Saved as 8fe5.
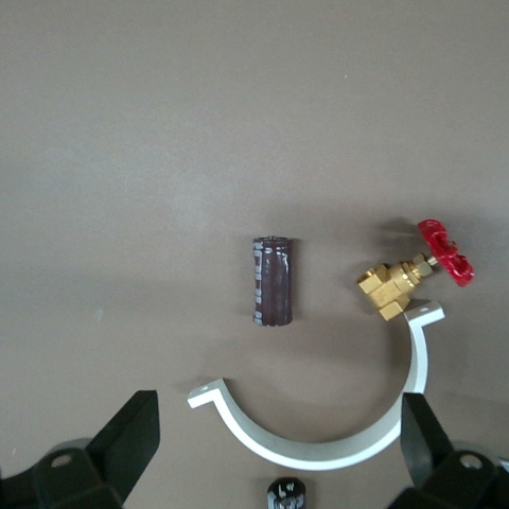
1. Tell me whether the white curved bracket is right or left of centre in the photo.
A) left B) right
B
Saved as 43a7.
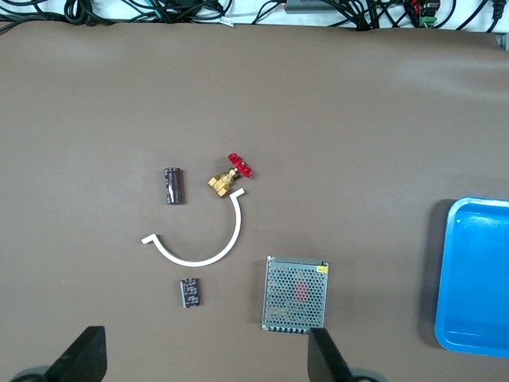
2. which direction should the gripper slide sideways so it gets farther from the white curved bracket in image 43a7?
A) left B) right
B
